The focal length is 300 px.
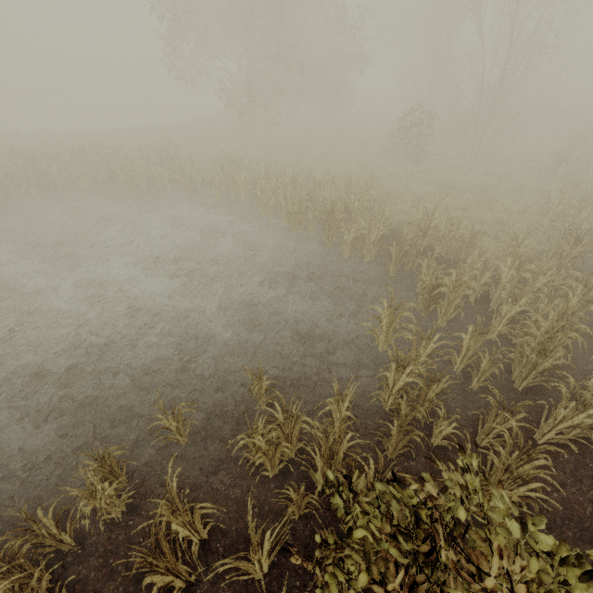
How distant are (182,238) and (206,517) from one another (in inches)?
389

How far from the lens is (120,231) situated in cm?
1254

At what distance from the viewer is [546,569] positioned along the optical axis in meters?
2.40

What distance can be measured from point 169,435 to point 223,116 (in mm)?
33669

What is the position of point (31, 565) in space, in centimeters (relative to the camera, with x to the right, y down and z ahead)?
(-354, 361, 397)

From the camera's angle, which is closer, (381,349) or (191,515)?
(191,515)

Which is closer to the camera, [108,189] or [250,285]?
[250,285]

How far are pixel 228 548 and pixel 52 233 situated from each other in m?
13.7

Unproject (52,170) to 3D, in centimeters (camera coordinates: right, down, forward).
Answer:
(-1271, -654, 1544)

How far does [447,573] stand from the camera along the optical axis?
7.22 feet

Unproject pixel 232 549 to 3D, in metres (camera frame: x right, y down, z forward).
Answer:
(-0.99, 3.89, 4.55)

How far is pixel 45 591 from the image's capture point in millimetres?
3480

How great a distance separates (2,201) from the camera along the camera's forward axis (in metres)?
14.6

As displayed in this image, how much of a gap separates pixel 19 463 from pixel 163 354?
314 cm

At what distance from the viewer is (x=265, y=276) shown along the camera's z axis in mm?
10086

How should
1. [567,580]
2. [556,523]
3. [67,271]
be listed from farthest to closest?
1. [67,271]
2. [556,523]
3. [567,580]

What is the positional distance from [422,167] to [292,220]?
32.3 feet

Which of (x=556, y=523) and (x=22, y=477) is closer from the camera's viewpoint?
(x=556, y=523)

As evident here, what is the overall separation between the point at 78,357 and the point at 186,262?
4550mm

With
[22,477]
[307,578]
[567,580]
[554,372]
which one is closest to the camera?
[567,580]

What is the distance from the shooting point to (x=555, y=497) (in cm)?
510

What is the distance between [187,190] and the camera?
15602mm

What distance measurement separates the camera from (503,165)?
18.2 m
